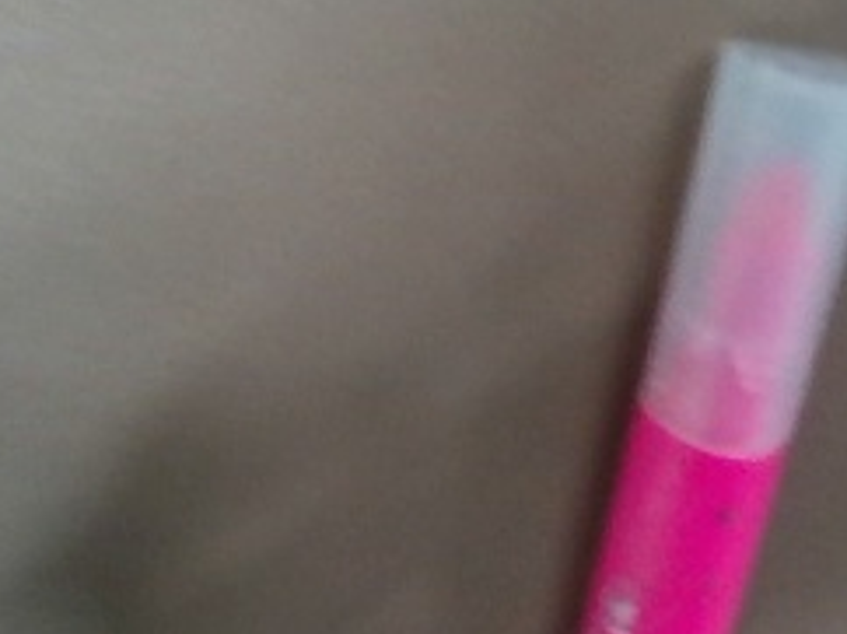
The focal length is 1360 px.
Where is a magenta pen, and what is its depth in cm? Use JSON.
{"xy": [792, 120], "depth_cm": 12.3}
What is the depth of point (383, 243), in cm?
13.1
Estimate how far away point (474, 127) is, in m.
0.127
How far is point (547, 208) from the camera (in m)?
0.131
